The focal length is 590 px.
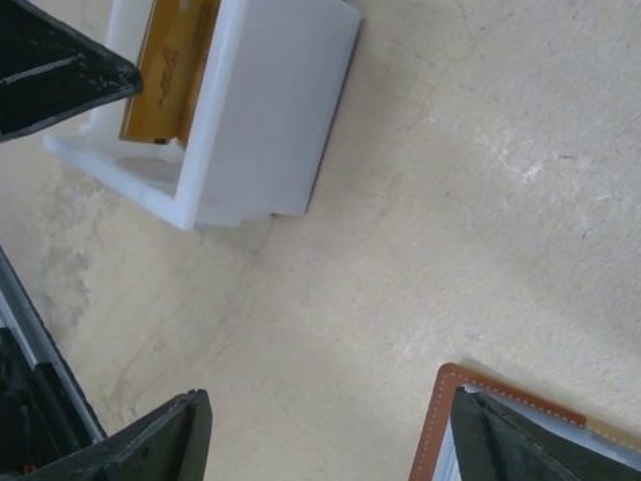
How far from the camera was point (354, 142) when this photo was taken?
28.3 cm

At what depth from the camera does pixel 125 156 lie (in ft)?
1.053

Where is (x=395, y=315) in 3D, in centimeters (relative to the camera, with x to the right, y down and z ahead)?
(3.3, 3.3, 26.1)

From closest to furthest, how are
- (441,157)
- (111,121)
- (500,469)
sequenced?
(500,469) → (441,157) → (111,121)

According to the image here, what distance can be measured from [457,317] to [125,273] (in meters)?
0.259

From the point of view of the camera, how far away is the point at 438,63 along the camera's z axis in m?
0.255

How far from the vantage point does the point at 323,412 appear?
0.285 m

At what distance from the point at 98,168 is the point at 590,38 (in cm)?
22.2

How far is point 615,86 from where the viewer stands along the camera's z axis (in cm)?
20.5

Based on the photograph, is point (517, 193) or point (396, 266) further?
point (396, 266)

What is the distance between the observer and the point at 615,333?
198 millimetres

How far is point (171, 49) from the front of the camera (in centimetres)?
31.9

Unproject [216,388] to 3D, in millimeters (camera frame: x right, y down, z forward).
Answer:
(-61, 86, 340)

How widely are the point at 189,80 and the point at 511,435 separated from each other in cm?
28.2

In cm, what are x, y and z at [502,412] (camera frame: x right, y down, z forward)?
(3.4, 3.2, 10.8)

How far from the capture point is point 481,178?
0.237 metres

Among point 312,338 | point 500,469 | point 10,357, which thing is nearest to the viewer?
point 500,469

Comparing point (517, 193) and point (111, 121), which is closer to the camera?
point (517, 193)

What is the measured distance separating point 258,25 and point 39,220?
35.8cm

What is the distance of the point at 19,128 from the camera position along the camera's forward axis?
26.5cm

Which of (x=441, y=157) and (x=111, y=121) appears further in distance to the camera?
(x=111, y=121)

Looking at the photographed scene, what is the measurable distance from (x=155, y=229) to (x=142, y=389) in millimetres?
107

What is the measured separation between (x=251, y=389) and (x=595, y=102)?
8.66 inches
